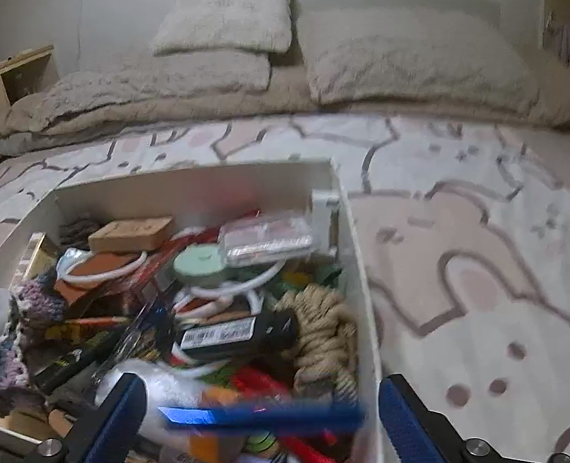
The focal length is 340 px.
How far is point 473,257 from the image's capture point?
13.78 inches

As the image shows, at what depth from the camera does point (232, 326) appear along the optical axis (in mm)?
180

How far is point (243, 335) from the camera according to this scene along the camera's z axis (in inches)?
6.76

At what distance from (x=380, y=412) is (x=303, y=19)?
1097 mm

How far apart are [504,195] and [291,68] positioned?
632mm

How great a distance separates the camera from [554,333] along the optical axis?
0.823ft

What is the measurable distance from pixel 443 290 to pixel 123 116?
79.2 centimetres

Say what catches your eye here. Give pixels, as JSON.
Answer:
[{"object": "white box", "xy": [348, 260]}, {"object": "blurred blue strip", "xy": [261, 414]}]

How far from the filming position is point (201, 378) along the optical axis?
17.8 cm

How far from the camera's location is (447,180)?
0.493 m

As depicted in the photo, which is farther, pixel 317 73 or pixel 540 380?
pixel 317 73

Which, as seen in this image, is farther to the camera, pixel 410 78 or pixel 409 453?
pixel 410 78

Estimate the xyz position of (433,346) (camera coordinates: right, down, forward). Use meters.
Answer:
(0.131, 0.095, 0.262)

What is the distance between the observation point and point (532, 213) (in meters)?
0.416

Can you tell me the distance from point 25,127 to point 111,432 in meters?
1.037

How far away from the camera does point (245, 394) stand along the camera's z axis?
0.160 metres

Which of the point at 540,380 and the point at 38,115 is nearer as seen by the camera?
the point at 540,380

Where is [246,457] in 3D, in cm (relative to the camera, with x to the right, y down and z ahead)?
(-1.9, 11.8, 14.9)
